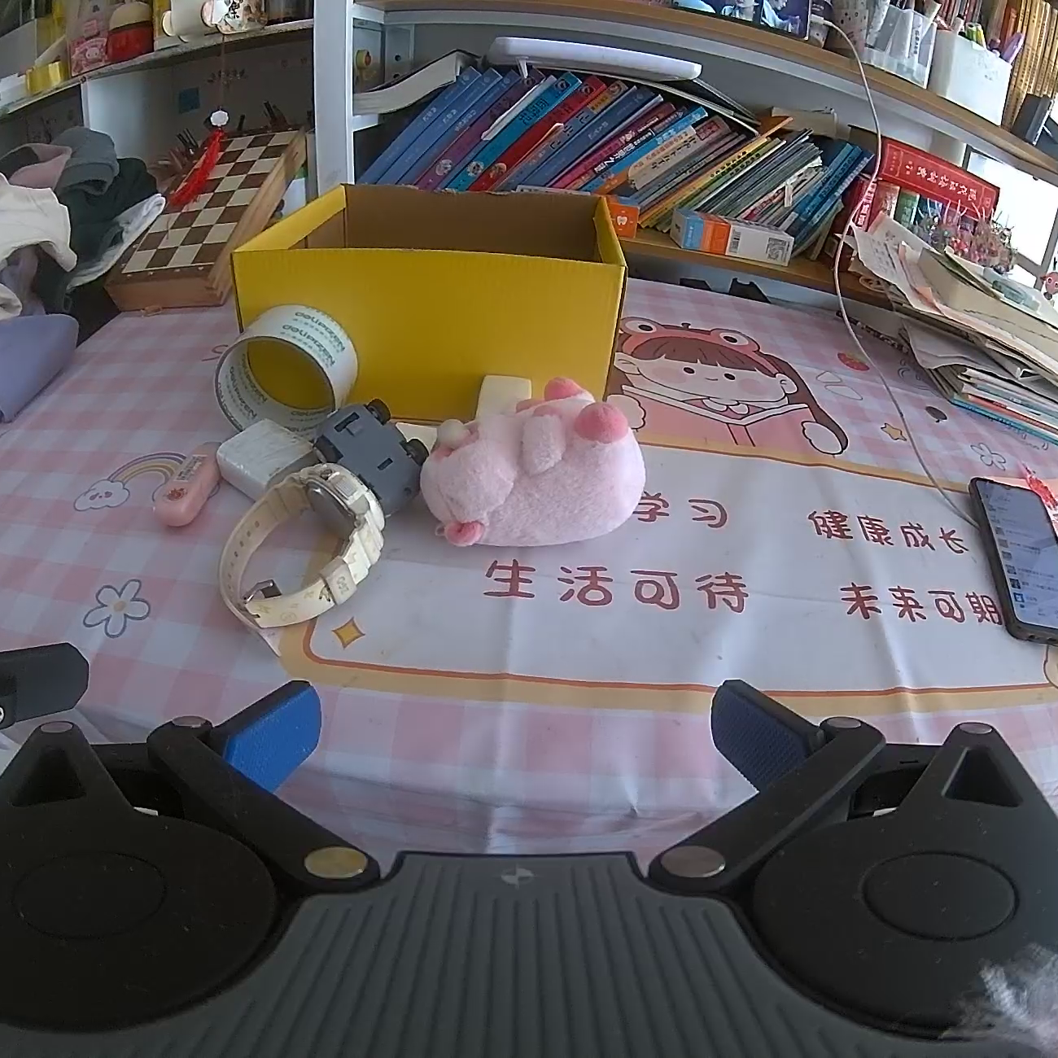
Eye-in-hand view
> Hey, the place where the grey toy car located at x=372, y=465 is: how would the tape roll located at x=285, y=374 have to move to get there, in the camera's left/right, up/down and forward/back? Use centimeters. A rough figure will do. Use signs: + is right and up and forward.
(+8, -7, -8)
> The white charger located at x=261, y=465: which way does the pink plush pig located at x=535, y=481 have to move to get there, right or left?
left
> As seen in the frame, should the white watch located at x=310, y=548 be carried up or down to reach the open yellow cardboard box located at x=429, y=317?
up
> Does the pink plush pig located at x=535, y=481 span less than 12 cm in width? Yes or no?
yes
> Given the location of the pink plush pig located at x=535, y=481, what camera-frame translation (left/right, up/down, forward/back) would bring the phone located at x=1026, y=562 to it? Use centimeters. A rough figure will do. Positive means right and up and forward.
(-35, +4, -4)
